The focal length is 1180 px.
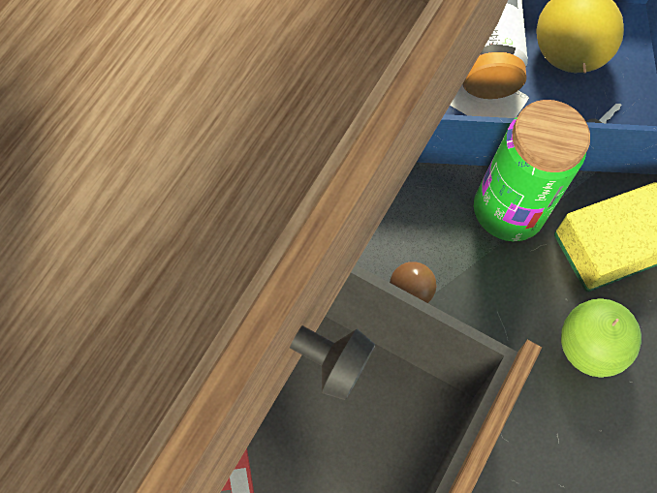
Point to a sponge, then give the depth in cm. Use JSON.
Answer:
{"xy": [621, 236], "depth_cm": 102.3}

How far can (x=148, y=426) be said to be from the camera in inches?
19.25

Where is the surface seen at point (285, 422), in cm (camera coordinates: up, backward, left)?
(-14.1, -93.7, 3.4)

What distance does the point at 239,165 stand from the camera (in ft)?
1.798

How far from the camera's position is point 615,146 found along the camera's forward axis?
1056mm

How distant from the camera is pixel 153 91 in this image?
0.560 m

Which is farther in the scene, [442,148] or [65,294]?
[442,148]

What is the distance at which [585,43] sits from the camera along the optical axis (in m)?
1.076

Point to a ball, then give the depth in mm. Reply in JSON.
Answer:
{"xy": [415, 280], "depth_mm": 981}

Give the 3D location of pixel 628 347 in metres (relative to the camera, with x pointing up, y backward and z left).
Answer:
(-0.082, -0.962, -0.245)

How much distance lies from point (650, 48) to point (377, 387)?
463 millimetres

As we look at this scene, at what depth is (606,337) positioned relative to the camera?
0.959m

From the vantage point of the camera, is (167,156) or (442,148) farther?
(442,148)

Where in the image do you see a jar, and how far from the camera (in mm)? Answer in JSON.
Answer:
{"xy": [531, 169], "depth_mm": 944}

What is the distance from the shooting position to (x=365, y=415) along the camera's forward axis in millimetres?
948

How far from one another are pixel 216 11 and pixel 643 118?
648mm

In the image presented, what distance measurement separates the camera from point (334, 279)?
47.8 centimetres

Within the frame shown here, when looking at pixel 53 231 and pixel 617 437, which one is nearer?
pixel 53 231

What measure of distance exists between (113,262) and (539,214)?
557 millimetres

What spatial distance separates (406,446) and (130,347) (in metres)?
0.477
